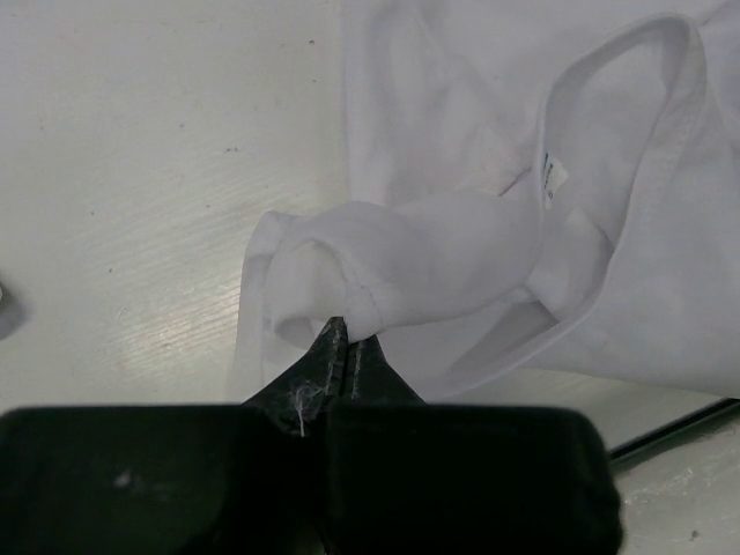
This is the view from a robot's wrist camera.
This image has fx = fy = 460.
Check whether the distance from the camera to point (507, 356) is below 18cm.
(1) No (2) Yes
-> 1
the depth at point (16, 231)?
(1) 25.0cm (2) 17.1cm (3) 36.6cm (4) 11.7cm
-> 1
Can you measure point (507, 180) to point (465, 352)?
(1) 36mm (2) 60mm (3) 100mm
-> 3
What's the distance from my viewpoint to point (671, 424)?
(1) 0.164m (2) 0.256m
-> 2
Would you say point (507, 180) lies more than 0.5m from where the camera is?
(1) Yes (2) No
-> 2
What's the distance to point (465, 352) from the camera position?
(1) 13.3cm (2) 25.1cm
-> 2
